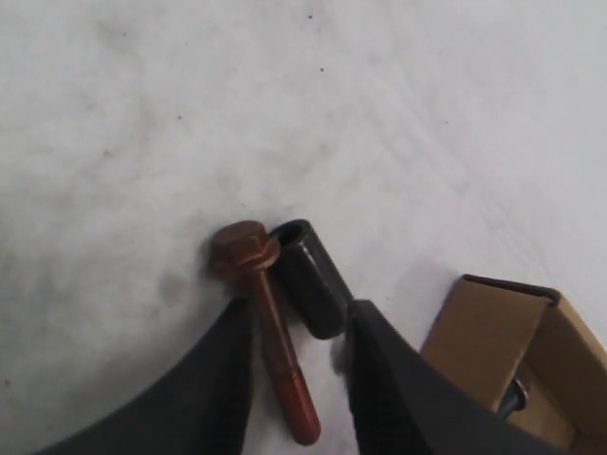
Of the surface at 128,229 and the surface at 340,338, the lower depth value goes to the surface at 128,229.
Of the surface at 584,263 and the surface at 152,361, the one farther from the camera is the surface at 584,263.
Measured from the camera, the surface at 549,337 is 19 cm away.
